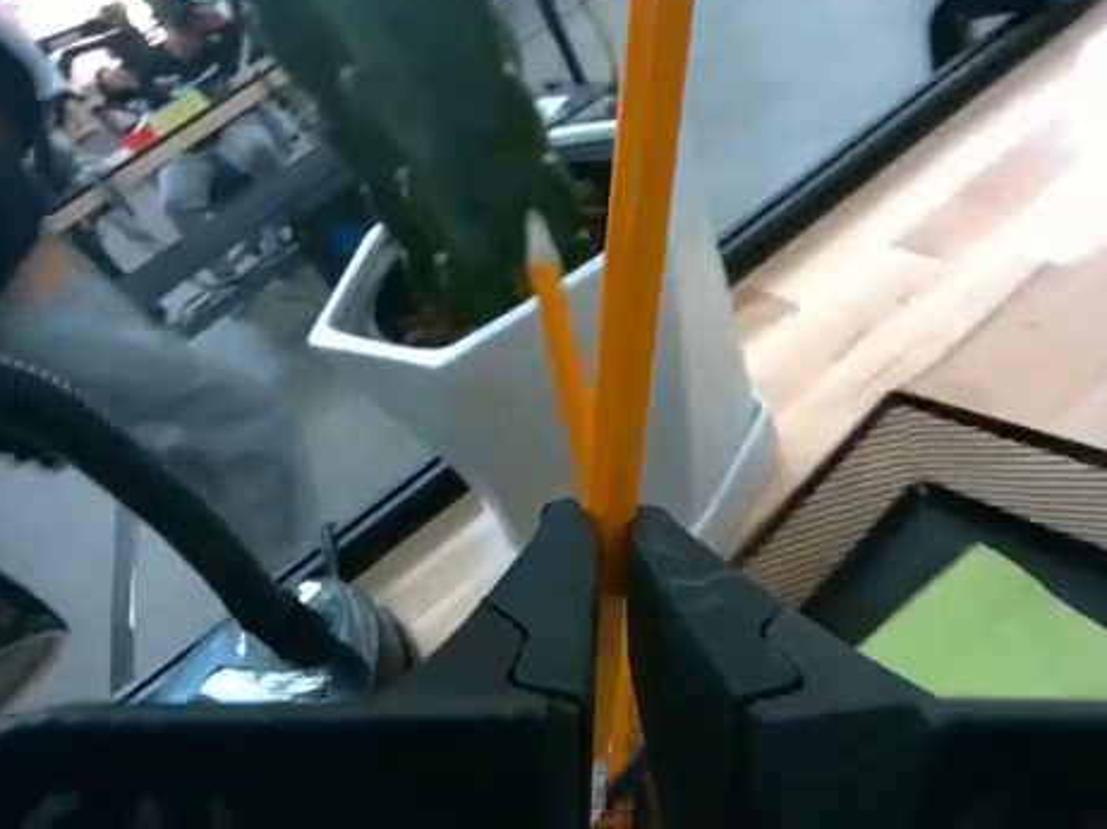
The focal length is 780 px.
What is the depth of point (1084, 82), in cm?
41.5
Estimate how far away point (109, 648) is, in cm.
195.1
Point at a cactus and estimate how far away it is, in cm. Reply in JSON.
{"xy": [391, 41], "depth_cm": 20.9}
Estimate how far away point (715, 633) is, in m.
0.069
